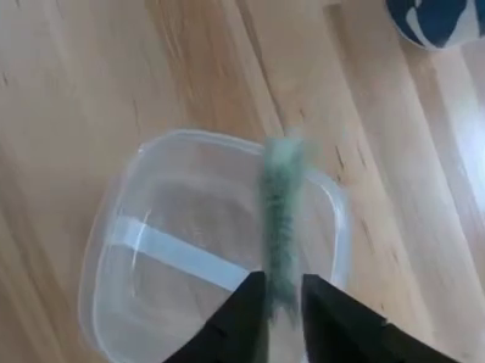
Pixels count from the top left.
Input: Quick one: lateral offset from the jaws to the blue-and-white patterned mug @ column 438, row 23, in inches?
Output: right by 3
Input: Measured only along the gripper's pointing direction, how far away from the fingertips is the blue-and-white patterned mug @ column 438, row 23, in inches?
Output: 5
